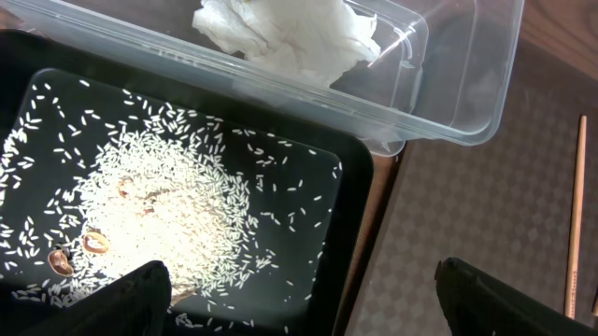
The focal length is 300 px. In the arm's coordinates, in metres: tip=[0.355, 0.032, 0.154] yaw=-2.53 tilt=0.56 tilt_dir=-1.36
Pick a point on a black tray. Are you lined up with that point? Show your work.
Black tray: pixel (32, 54)
Going straight down, the gripper lands at: (253, 219)
Offset right in the picture: about -0.154 m
Offset up in the picture: about 0.115 m
Picture right, in the arm's axes = (cos(yaw), sin(yaw)) = (cos(-2.53), sin(-2.53)) = (-0.819, -0.574)
Picture up, in the arm's axes = (-sin(yaw), cos(yaw)) = (0.574, -0.819)
Move = offset right * picture right + offset up * picture up = -0.154 * (-0.819, -0.574) + 0.115 * (0.574, -0.819) = (0.192, -0.006) m
Target = tip + move = (0.355, 0.032) + (0.192, -0.006) = (0.547, 0.026) m
Distance to move = sqrt(0.192^2 + (-0.006)^2) = 0.192 m
Lined up (within 0.02 m)? 0.192 >= 0.02, so no
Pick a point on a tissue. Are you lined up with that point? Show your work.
Tissue: pixel (304, 37)
Going straight down, the gripper lands at: (253, 219)
Offset right in the picture: about 0.033 m
Offset up in the picture: about 0.143 m
Picture right, in the arm's axes = (cos(yaw), sin(yaw)) = (cos(-2.53), sin(-2.53)) = (-0.819, -0.574)
Picture up, in the arm's axes = (-sin(yaw), cos(yaw)) = (0.574, -0.819)
Move = offset right * picture right + offset up * picture up = 0.033 * (-0.819, -0.574) + 0.143 * (0.574, -0.819) = (0.055, -0.136) m
Target = tip + move = (0.355, 0.032) + (0.055, -0.136) = (0.410, -0.104) m
Distance to move = sqrt(0.055^2 + (-0.136)^2) = 0.147 m
Lined up (within 0.02 m)? 0.147 >= 0.02, so no
